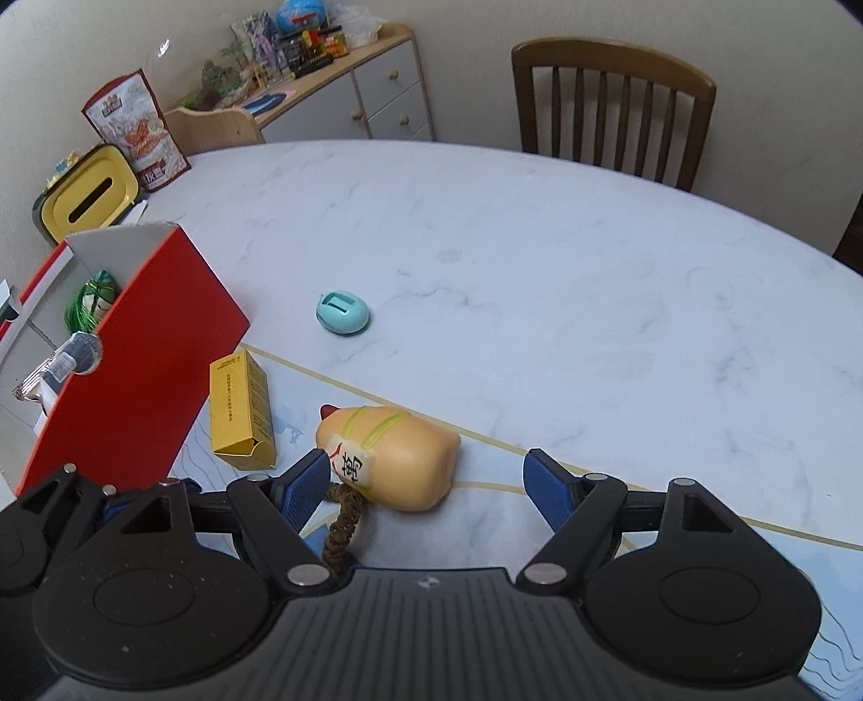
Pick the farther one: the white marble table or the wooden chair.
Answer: The wooden chair.
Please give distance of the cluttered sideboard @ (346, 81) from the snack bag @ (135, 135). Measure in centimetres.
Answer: Approximately 43.9 centimeters.
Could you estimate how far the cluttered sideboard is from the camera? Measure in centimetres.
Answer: Approximately 68.7 centimeters.
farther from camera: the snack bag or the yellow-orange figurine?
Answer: The snack bag.
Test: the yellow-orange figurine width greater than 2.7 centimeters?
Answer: Yes.
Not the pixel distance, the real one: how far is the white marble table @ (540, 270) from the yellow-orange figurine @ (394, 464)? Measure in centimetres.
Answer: Approximately 18.6 centimeters.
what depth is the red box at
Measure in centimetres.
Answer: Approximately 21.9 centimeters.
